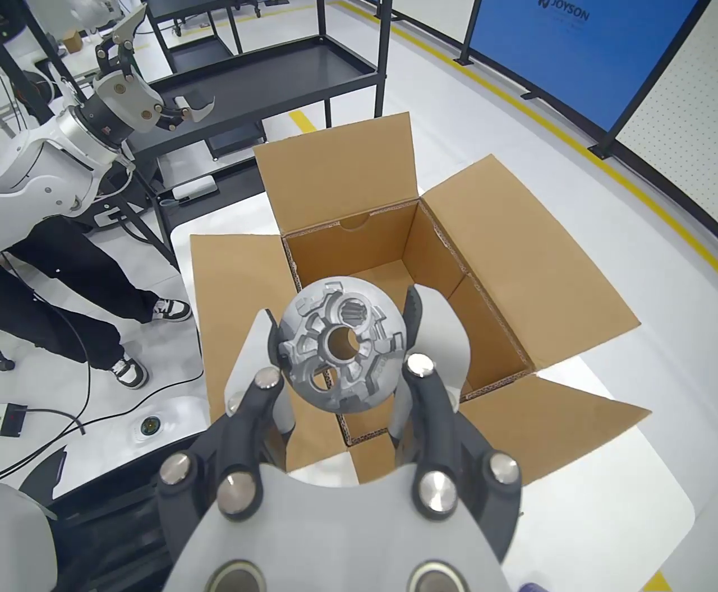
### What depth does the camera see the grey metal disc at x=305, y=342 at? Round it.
Seen from the camera, the grey metal disc at x=305, y=342 lies at a depth of 4 inches.

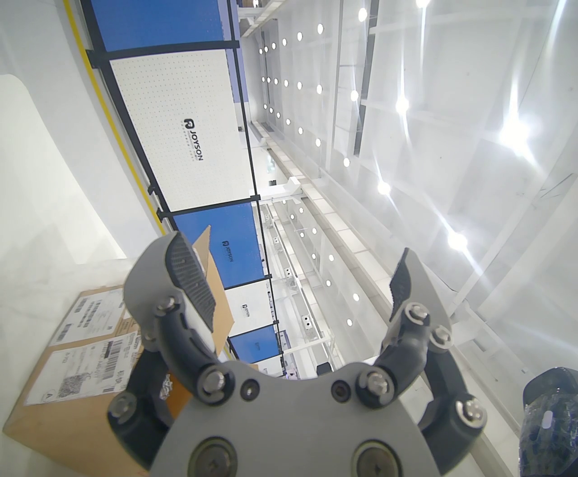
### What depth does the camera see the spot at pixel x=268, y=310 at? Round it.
Seen from the camera, the spot at pixel x=268, y=310 lies at a depth of 167 inches.

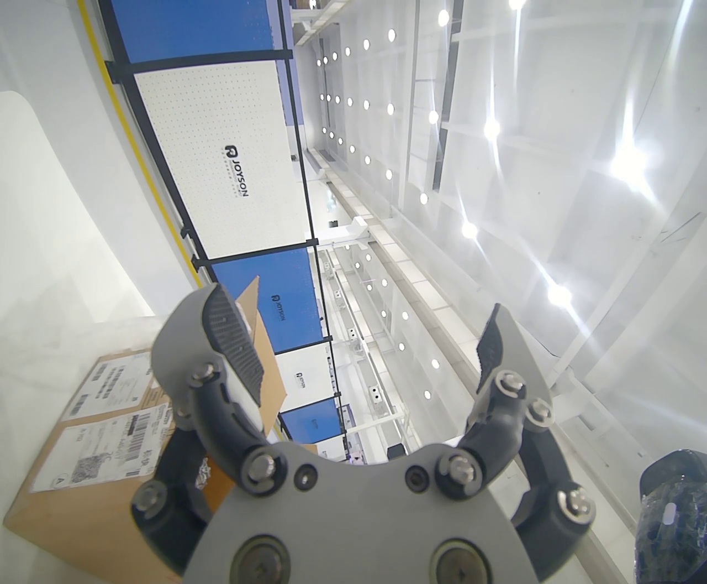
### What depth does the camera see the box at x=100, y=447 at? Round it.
Seen from the camera, the box at x=100, y=447 lies at a depth of 9 inches.

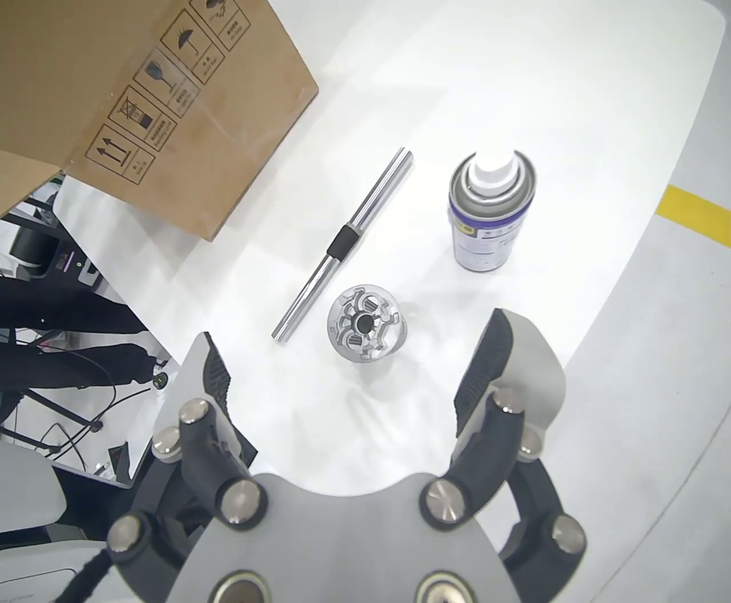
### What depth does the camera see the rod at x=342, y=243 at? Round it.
Seen from the camera, the rod at x=342, y=243 lies at a depth of 11 inches.

